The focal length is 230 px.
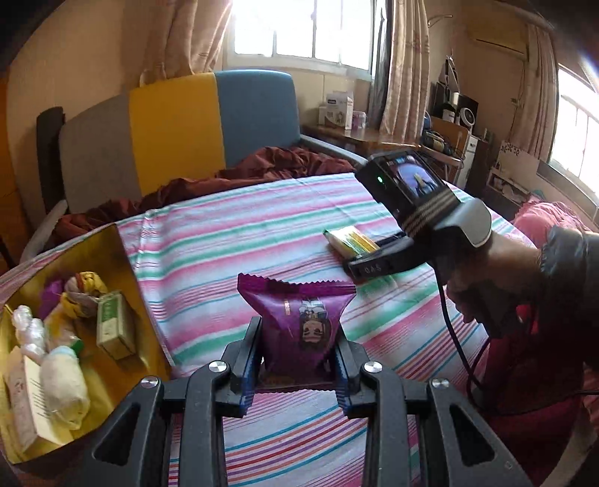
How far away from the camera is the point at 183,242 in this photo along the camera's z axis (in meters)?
0.313

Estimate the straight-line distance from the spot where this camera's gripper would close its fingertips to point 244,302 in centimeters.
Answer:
11.9

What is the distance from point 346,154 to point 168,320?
31.58 inches

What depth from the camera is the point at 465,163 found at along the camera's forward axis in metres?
1.617

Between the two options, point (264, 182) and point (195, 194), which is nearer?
point (195, 194)

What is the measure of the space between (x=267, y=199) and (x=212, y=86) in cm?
72.3

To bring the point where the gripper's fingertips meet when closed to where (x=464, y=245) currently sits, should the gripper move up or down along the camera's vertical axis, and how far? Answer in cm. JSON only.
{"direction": "up", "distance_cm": 4.6}

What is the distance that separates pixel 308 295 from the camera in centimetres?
9.8

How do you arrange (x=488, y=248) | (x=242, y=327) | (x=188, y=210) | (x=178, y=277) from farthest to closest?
(x=188, y=210), (x=178, y=277), (x=242, y=327), (x=488, y=248)

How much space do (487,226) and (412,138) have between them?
1.732 metres

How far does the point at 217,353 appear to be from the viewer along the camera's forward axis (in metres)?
0.187

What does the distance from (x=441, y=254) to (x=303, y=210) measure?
0.935 feet

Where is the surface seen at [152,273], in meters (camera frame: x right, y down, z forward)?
(-0.192, 0.016, 0.268)

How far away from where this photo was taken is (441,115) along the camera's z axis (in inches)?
63.21

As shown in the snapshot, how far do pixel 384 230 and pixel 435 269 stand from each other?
0.722 ft

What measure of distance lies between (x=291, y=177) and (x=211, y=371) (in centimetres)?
64.1

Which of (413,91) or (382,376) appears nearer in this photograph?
(382,376)

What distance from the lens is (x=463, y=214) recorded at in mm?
147

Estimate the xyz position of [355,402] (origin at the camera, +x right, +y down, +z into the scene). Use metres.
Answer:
(0.020, 0.045, 0.062)

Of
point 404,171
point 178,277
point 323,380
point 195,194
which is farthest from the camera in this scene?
point 195,194

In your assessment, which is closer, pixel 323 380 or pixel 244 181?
pixel 323 380

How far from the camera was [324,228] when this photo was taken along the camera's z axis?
359 mm

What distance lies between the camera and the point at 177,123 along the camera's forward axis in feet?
2.308

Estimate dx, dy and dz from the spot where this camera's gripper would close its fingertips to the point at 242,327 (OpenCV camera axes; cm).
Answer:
(-5.1, 2.9, 8.1)

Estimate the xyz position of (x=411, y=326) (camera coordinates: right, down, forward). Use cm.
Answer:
(12.5, 6.9, 21.8)

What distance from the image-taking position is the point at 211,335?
0.201m

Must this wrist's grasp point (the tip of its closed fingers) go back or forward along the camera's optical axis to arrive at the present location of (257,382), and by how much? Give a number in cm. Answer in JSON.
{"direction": "back", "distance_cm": 4.5}
